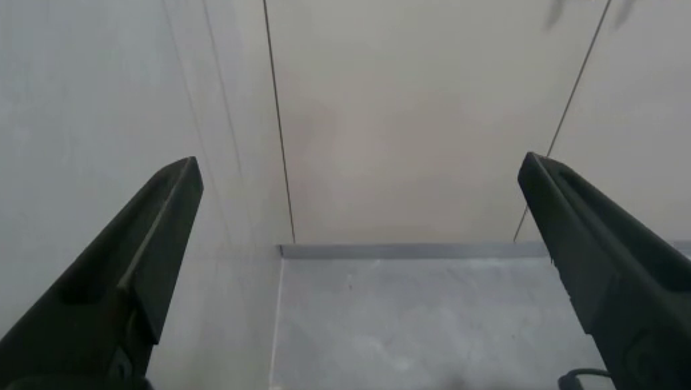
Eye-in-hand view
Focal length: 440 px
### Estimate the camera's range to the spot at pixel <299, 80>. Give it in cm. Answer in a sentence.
In this image, the depth of the spot at pixel <299, 80> is roughly 56 cm.

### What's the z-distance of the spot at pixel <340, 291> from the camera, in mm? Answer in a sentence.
Looking through the camera, the spot at pixel <340, 291> is about 842 mm away.

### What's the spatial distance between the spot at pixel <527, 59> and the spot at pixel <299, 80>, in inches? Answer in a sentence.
The Euclidean distance from the spot at pixel <527, 59> to the spot at pixel <299, 80> measures 11 in.

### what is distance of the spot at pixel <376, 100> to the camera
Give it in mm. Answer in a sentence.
The distance between the lens and the spot at pixel <376, 100> is 574 mm.

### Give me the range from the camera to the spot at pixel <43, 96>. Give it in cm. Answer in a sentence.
The range from the camera to the spot at pixel <43, 96> is 17 cm.

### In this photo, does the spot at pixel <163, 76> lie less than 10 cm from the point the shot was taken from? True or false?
false

